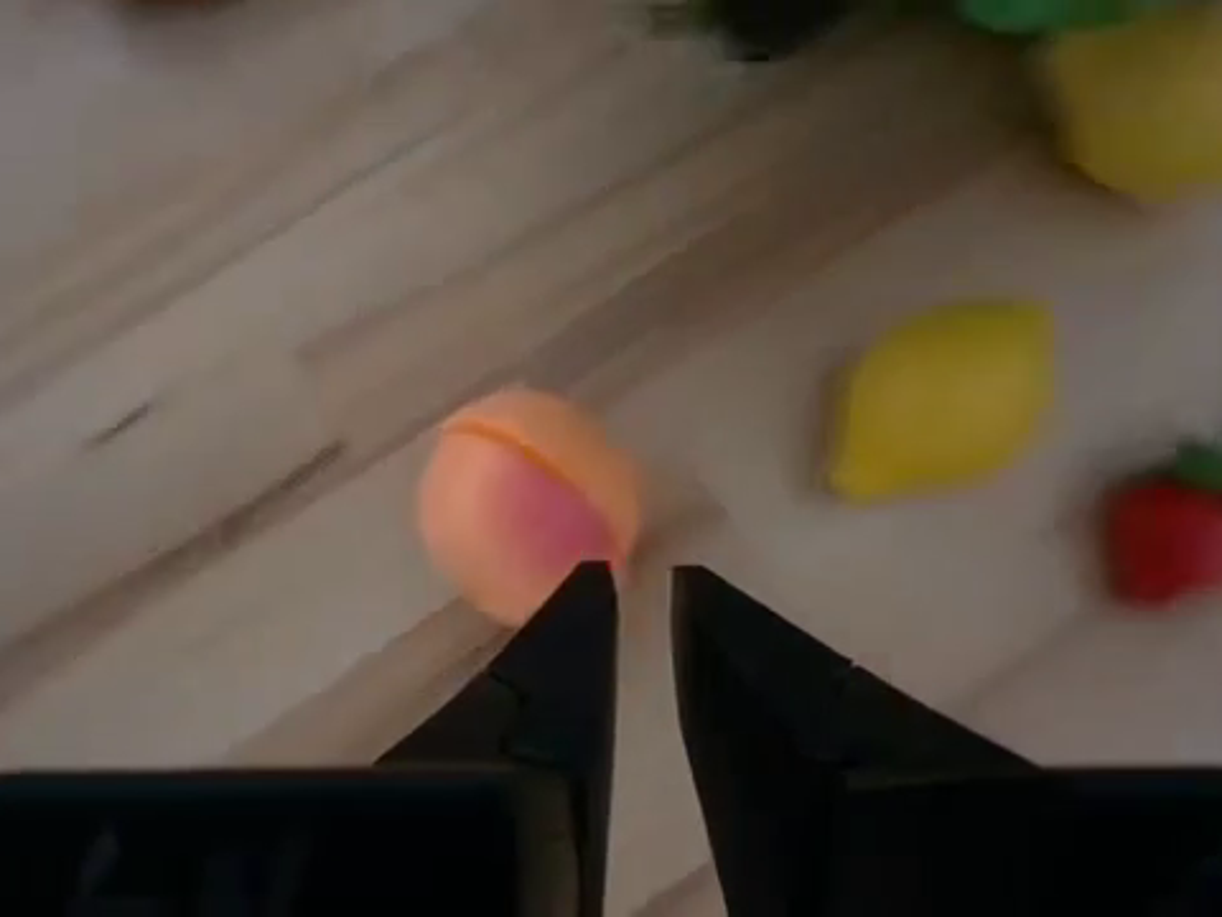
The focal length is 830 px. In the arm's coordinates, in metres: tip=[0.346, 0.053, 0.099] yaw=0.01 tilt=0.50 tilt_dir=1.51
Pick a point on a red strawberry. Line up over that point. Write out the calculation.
Red strawberry: pixel (1190, 531)
Spot straight below the gripper: (596, 602)
Error right in the picture ≈ 0.144 m
Error up in the picture ≈ 0.017 m
Picture right, in the arm's axes = (cos(yaw), sin(yaw)) = (cos(0.01), sin(0.01)) = (1.000, 0.010)
Picture up, in the arm's axes = (-sin(yaw), cos(yaw)) = (-0.010, 1.000)
Move = error right × picture right + error up × picture up = 0.144 × (1.000, 0.010) + 0.017 × (-0.010, 1.000) = (0.144, 0.018) m
Target = tip + move = (0.346, 0.053) + (0.144, 0.018) = (0.490, 0.071) m
Length of the move = √(0.144² + 0.018²) = 0.145 m
Lined up before the move (within 0.02 m)? 0.145 ≥ 0.02, so no
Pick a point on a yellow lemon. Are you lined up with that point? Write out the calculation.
Yellow lemon: pixel (1172, 85)
Spot straight below the gripper: (596, 602)
Error right in the picture ≈ 0.136 m
Error up in the picture ≈ 0.121 m
Picture right, in the arm's axes = (cos(yaw), sin(yaw)) = (cos(0.01), sin(0.01)) = (1.000, 0.010)
Picture up, in the arm's axes = (-sin(yaw), cos(yaw)) = (-0.010, 1.000)
Move = error right × picture right + error up × picture up = 0.136 × (1.000, 0.010) + 0.121 × (-0.010, 1.000) = (0.135, 0.122) m
Target = tip + move = (0.346, 0.053) + (0.135, 0.122) = (0.481, 0.175) m
Length of the move = √(0.135² + 0.122²) = 0.182 m
Lined up (within 0.02 m)? 0.182 ≥ 0.02, so no
